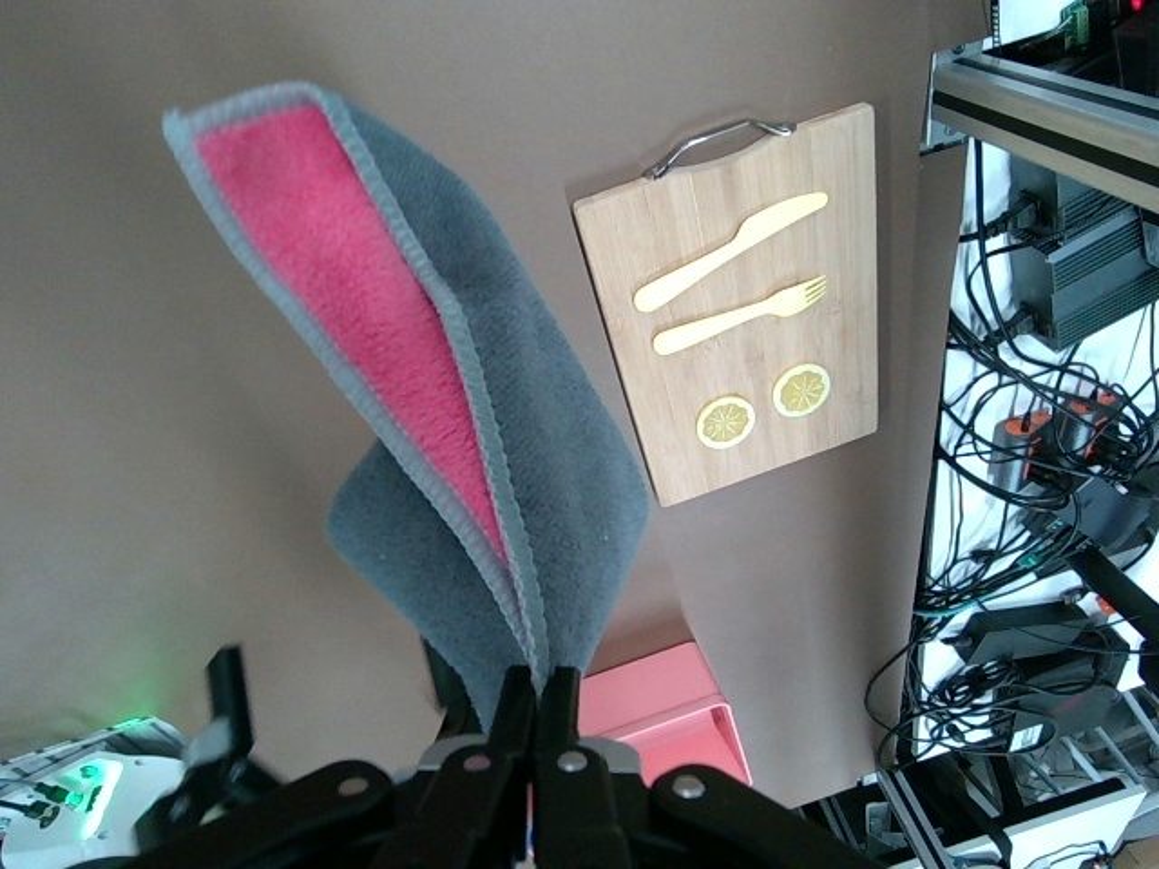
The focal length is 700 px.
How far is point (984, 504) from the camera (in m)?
0.886
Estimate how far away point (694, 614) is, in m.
0.887
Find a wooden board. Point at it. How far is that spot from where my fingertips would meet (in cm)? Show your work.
Where the fingertips would meet: at (541, 707), depth ~ 16.4 cm
Wooden board: at (641, 227), depth ~ 55.8 cm
Forward = object depth - fingertip depth = 55.8 - 16.4 = 39.4 cm
Right of the fingertips ~ 5.6 cm
Down from the fingertips ~ -23.4 cm
Total distance = sqrt(forward**2 + right**2 + down**2) = sqrt(39.4**2 + 5.6**2 + (-23.4)**2) = 46.2 cm
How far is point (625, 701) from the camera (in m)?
0.877
